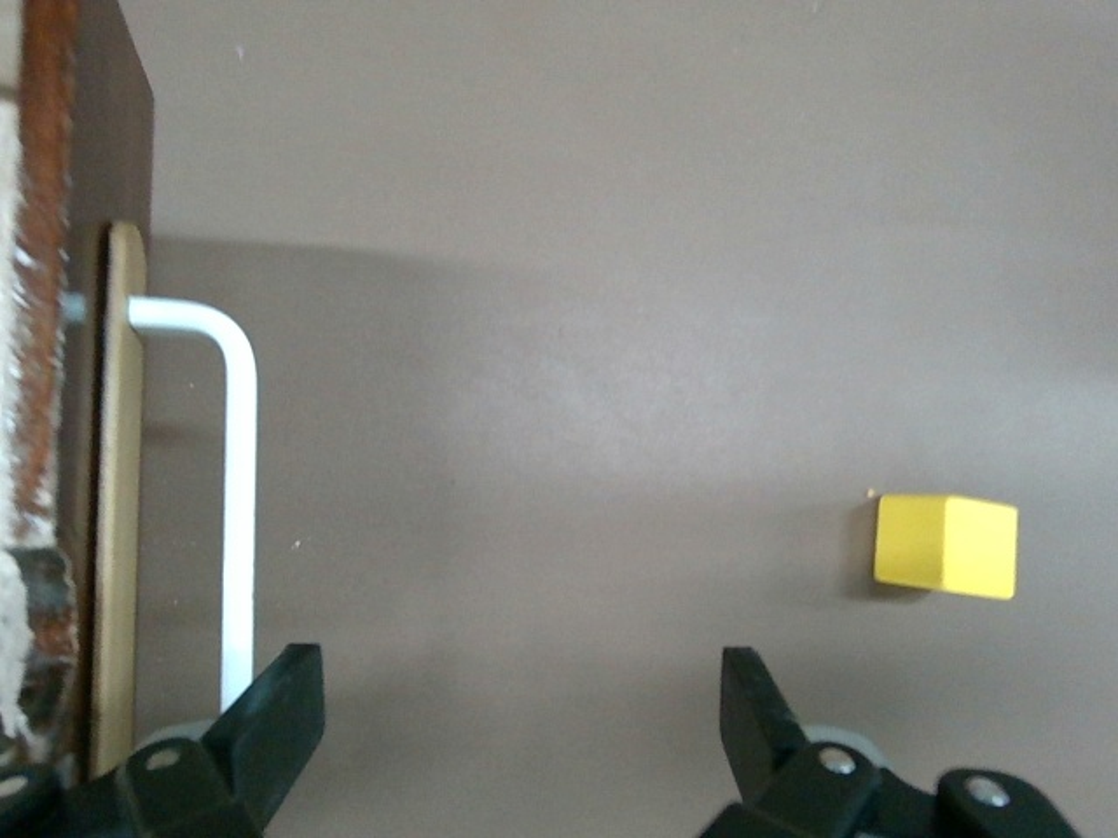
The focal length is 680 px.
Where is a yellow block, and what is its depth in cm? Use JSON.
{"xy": [940, 542], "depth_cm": 34.6}
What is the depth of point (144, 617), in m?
0.292
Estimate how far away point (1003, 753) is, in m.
0.401
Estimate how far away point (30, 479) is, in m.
0.134
